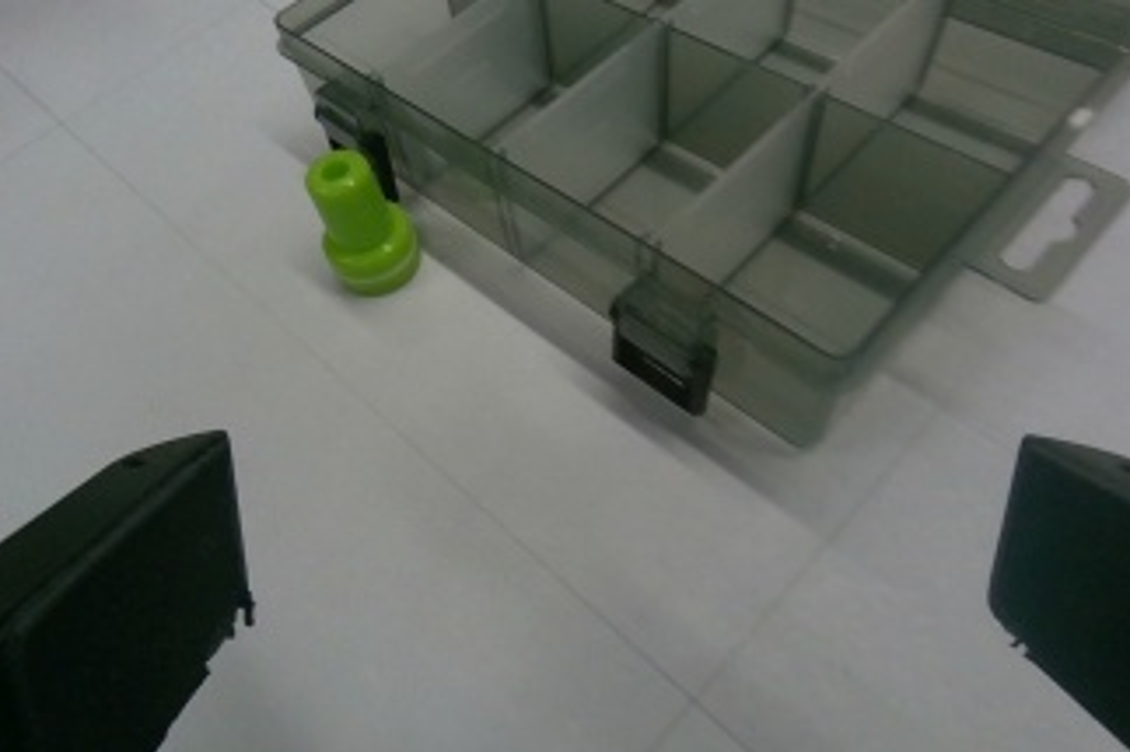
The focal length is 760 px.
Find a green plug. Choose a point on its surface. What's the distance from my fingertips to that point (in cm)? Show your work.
Where the fingertips would meet: pixel (604, 463), depth ~ 11.2 cm
Green plug: pixel (372, 253), depth ~ 21.3 cm
Ahead = object depth - fingertip depth = 21.3 - 11.2 = 10.1 cm
Right of the fingertips ~ -5.7 cm
Down from the fingertips ~ -5.3 cm
Total distance = sqrt(ahead**2 + right**2 + down**2) = sqrt(10.1**2 + (-5.7)**2 + (-5.3)**2) = 12.8 cm
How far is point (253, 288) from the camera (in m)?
0.232
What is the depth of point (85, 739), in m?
0.061
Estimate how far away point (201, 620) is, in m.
0.078
